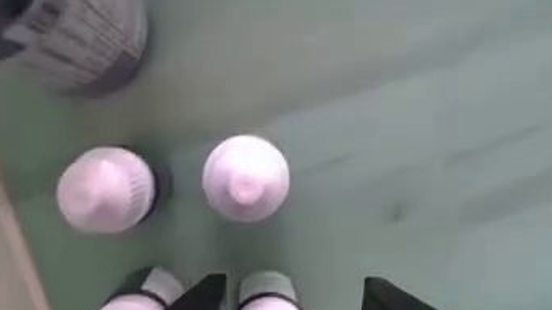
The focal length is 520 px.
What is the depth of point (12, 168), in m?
0.140
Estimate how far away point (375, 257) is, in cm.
14.4
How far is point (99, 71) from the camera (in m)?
0.112
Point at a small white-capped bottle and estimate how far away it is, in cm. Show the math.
Pixel: (246, 178)
Edge pixels: (202, 179), (289, 179)
Apparent span = 289 - 202 = 87 px
True span ≈ 1.7 cm
Distance from the camera = focal length × true span / apparent span = 520 × 1.7 / 87 = 10.2 cm
